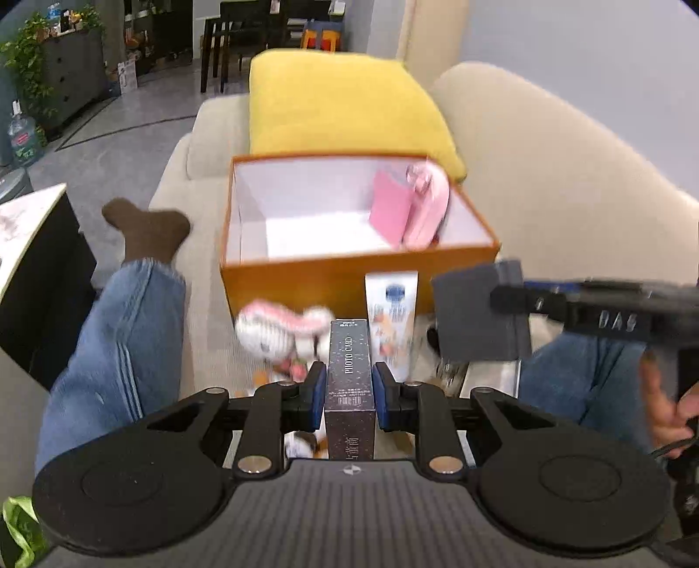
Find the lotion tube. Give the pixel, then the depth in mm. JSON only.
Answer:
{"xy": [390, 314], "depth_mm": 325}

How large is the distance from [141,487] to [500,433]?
3.17 inches

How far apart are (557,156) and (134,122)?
2.660 m

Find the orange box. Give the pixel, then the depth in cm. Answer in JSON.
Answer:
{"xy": [331, 280], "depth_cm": 32.4}

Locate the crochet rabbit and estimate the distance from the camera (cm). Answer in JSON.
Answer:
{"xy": [280, 328], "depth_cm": 27.9}

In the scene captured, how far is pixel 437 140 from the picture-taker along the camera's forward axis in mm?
606

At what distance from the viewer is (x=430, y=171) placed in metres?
0.408

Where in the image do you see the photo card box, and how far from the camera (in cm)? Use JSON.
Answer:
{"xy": [350, 372], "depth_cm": 13.6}

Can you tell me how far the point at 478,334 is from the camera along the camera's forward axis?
219 mm

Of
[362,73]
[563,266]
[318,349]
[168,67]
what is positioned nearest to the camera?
[318,349]

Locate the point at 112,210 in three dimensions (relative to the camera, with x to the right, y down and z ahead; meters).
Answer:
(-0.419, -0.156, 0.450)

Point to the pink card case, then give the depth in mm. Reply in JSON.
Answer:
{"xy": [390, 209], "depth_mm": 449}

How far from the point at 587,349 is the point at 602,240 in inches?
7.31

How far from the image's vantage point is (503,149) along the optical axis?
1.773 ft

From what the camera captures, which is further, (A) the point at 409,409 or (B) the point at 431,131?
(B) the point at 431,131

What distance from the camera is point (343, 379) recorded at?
132mm

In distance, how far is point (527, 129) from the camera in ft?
1.612

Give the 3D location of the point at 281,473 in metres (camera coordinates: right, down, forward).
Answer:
(-0.015, 0.036, 0.062)

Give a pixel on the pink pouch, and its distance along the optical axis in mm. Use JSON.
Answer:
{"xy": [426, 209], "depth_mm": 422}

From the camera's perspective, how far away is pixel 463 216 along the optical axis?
1.252 ft

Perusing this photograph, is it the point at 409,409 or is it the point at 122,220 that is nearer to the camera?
the point at 409,409

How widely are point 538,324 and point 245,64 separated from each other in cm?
372.6

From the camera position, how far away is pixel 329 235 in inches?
18.86
